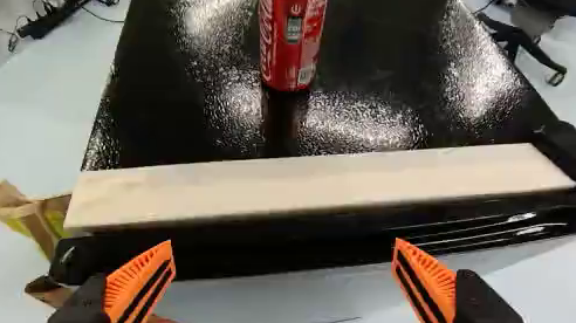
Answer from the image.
Lengthwise, the pale strip comes in at around 420 mm.
